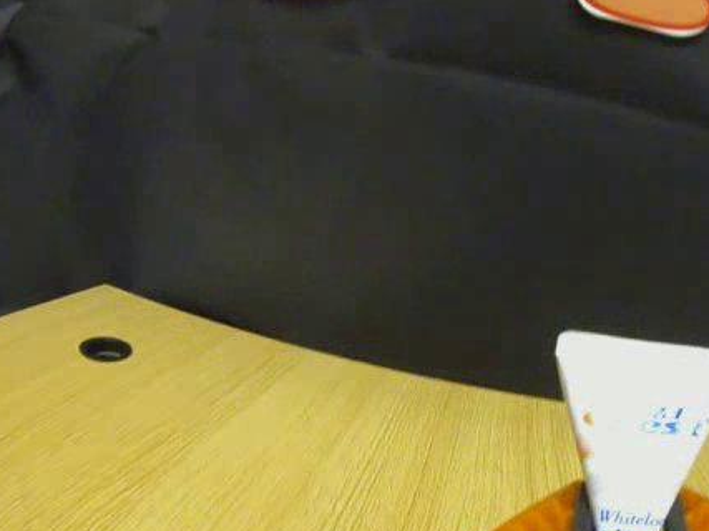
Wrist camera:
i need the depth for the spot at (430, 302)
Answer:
20.1 inches
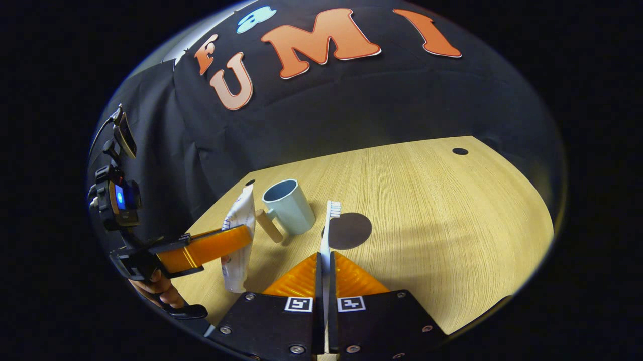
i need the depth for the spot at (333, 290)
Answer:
3.3 inches
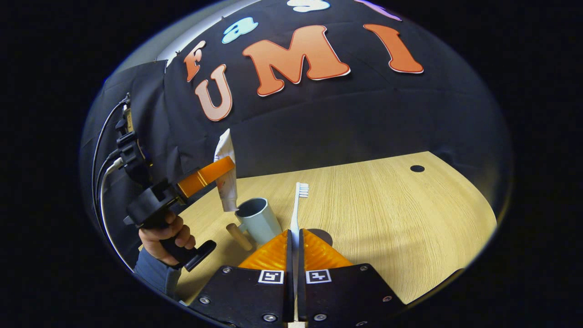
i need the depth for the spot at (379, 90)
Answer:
14.3 inches
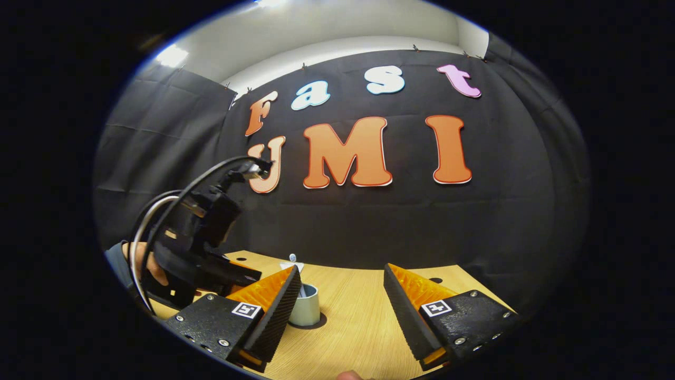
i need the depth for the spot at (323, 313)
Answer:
12.8 inches
